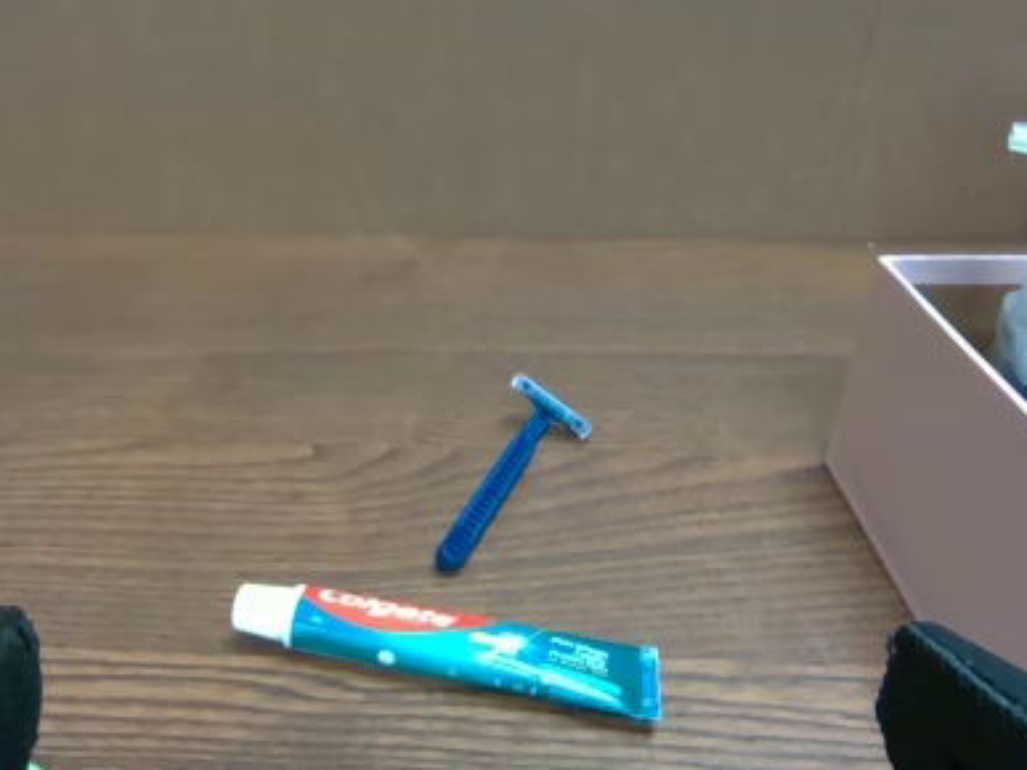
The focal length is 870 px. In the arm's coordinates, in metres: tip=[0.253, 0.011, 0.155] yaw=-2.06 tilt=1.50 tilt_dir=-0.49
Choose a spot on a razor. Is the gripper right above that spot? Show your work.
Razor: pixel (505, 484)
Going straight down, the gripper lands: below the image
Gap right in the image ≈ 0.016 m
Gap up in the image ≈ 0.221 m
Image right, in the arm's axes = (cos(yaw), sin(yaw)) = (cos(-2.06), sin(-2.06)) = (-0.470, -0.883)
Image up, in the arm's axes = (-sin(yaw), cos(yaw)) = (0.883, -0.470)
Move = gap right * image right + gap up * image up = 0.016 * (-0.470, -0.883) + 0.221 * (0.883, -0.470) = (0.188, -0.118) m
Goal = tip + move = (0.253, 0.011) + (0.188, -0.118) = (0.441, -0.107) m
Distance to move = sqrt(0.188^2 + (-0.118)^2) = 0.222 m
Lined up (within 0.02 m)? 0.222 >= 0.02, so no
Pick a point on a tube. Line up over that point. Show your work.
Tube: pixel (444, 649)
Going straight down, the gripper lands: below the image
Gap right in the image ≈ -0.006 m
Gap up in the image ≈ 0.128 m
Image right, in the arm's axes = (cos(yaw), sin(yaw)) = (cos(-2.06), sin(-2.06)) = (-0.470, -0.883)
Image up, in the arm's axes = (-sin(yaw), cos(yaw)) = (0.883, -0.470)
Move = gap right * image right + gap up * image up = -0.006 * (-0.470, -0.883) + 0.128 * (0.883, -0.470) = (0.116, -0.055) m
Goal = tip + move = (0.253, 0.011) + (0.116, -0.055) = (0.369, -0.044) m
Distance to move = sqrt(0.116^2 + (-0.055)^2) = 0.128 m
Lined up before moving (within 0.02 m)? 0.128 >= 0.02, so no
